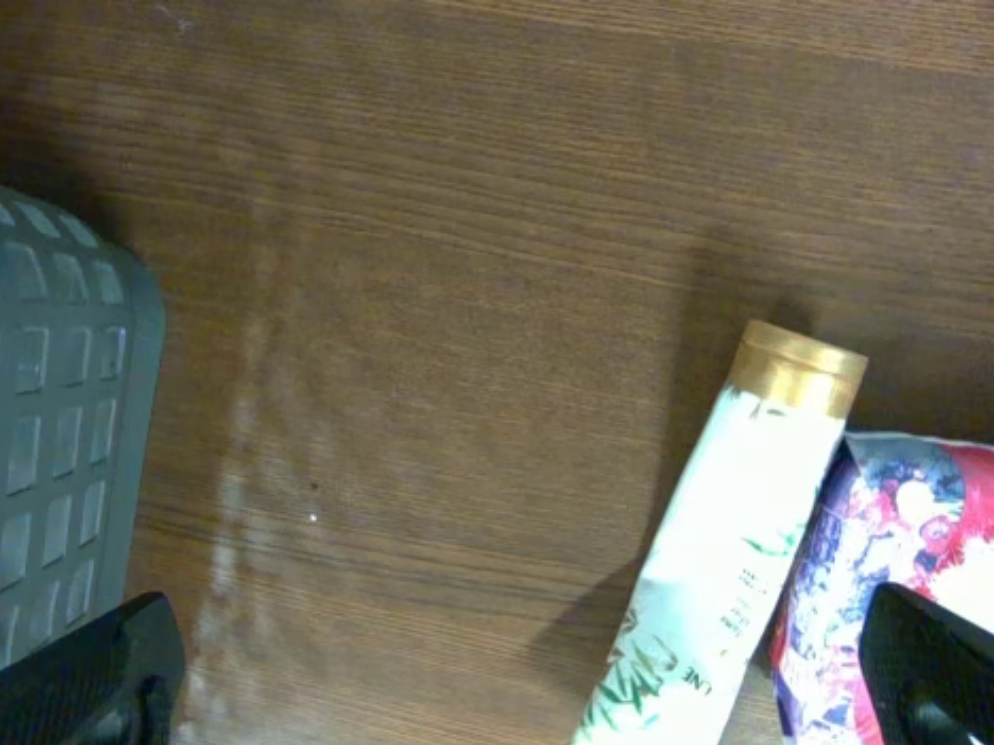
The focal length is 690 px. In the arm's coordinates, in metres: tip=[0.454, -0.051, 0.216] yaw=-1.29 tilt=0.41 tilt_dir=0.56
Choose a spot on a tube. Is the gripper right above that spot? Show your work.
Tube: pixel (716, 569)
Where the gripper would land: (584, 429)
Error right in the image ≈ 0.056 m
Error up in the image ≈ -0.052 m
Image right, in the arm's axes = (cos(yaw), sin(yaw)) = (cos(-1.29), sin(-1.29)) = (0.277, -0.961)
Image up, in the arm's axes = (-sin(yaw), cos(yaw)) = (0.961, 0.277)
Move = error right · image right + error up · image up = 0.056 · (0.277, -0.961) + (-0.052) · (0.961, 0.277) = (-0.034, -0.068) m
Target = tip + move = (0.454, -0.051) + (-0.034, -0.068) = (0.420, -0.119) m
Distance to move = √((-0.034)² + (-0.068)²) = 0.076 m
Lined up (within 0.02 m)? 0.076 ≥ 0.02, so no
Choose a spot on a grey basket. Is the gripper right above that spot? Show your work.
Grey basket: pixel (3, 308)
Where the gripper would land: (584, 429)
Error right in the image ≈ -0.183 m
Error up in the image ≈ 0.049 m
Image right, in the arm's axes = (cos(yaw), sin(yaw)) = (cos(-1.29), sin(-1.29)) = (0.277, -0.961)
Image up, in the arm's axes = (-sin(yaw), cos(yaw)) = (0.961, 0.277)
Move = error right · image right + error up · image up = -0.183 · (0.277, -0.961) + 0.049 · (0.961, 0.277) = (-0.004, 0.189) m
Target = tip + move = (0.454, -0.051) + (-0.004, 0.189) = (0.450, 0.138) m
Distance to move = √((-0.004)² + 0.189²) = 0.189 m
Lined up (within 0.02 m)? 0.189 ≥ 0.02, so no
